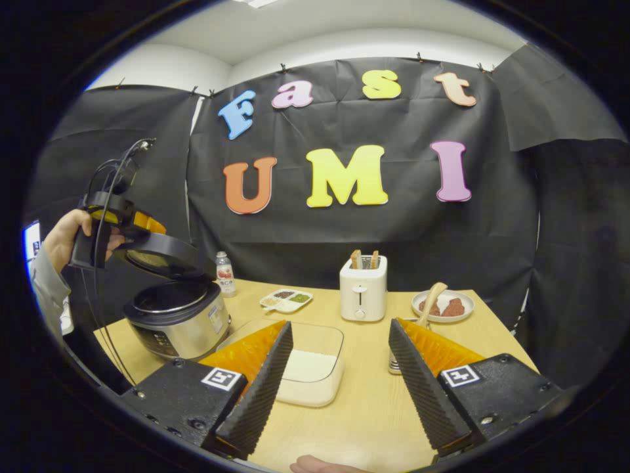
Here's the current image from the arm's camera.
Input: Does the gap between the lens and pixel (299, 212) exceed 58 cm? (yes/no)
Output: yes
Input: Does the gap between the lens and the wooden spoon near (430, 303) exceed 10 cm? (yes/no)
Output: yes
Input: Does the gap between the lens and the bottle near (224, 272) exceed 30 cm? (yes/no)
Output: yes
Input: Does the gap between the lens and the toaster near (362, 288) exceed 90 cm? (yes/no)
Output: no
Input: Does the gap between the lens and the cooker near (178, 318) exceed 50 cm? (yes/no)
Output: no
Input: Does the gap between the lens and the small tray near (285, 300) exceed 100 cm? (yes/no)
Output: no
